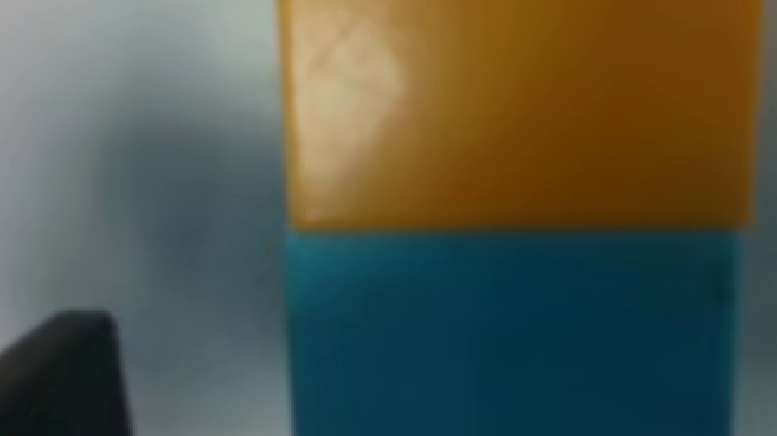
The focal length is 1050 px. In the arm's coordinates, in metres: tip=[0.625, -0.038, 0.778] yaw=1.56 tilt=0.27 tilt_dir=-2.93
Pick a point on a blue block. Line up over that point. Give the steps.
Blue block: pixel (511, 362)
Going straight down, the gripper lands at: (501, 346)
Error right in the image: about 0.001 m
Error up in the image: about 0.005 m
Image right, in the arm's axes = (cos(yaw), sin(yaw)) = (cos(1.56), sin(1.56)) = (0.011, 1.000)
Image up, in the arm's axes = (-sin(yaw), cos(yaw)) = (-1.000, 0.011)
Move = error right * image right + error up * image up = 0.001 * (0.011, 1.000) + 0.005 * (-1.000, 0.011) = (-0.005, 0.001) m
New position = tip + move = (0.625, -0.038) + (-0.005, 0.001) = (0.620, -0.037) m
Length of the move = sqrt((-0.005)^2 + 0.001^2) = 0.005 m
Lined up before the move (within 0.02 m)? 0.005 < 0.02, so yes
